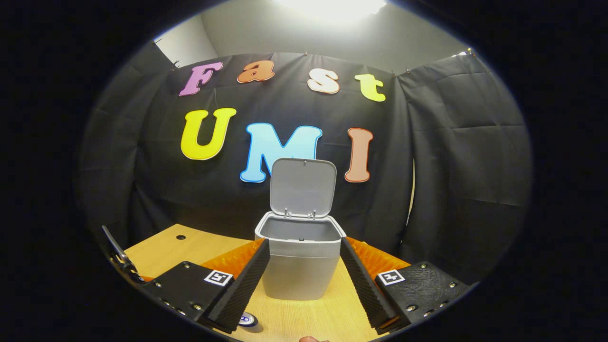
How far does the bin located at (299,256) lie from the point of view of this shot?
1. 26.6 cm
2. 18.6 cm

1. 26.6 cm

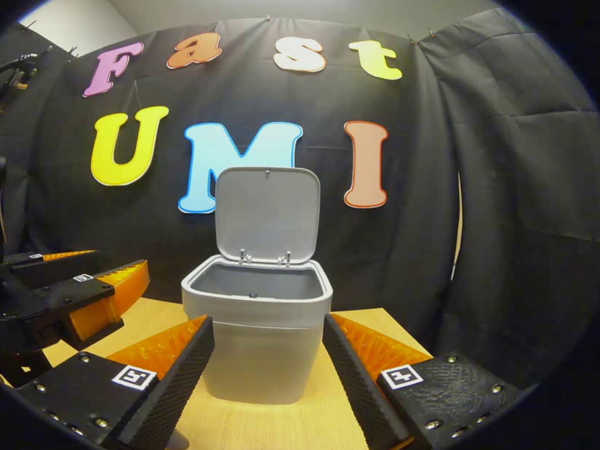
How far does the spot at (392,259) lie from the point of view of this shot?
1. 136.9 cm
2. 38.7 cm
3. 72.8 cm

3. 72.8 cm

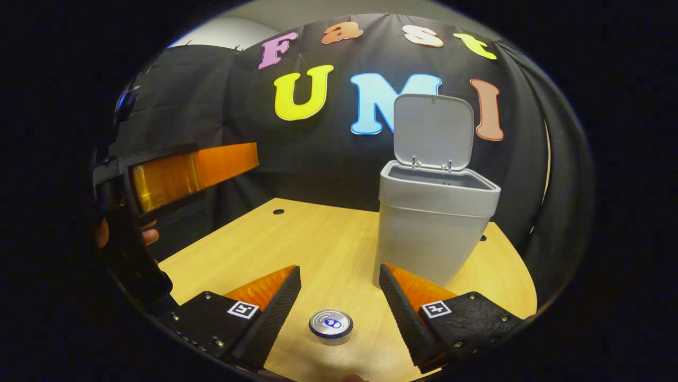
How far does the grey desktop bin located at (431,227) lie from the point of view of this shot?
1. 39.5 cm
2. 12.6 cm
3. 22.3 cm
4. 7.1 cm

3. 22.3 cm

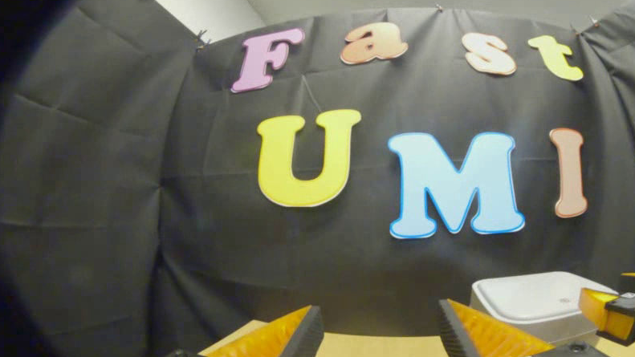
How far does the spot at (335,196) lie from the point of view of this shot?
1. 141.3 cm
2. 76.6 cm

2. 76.6 cm

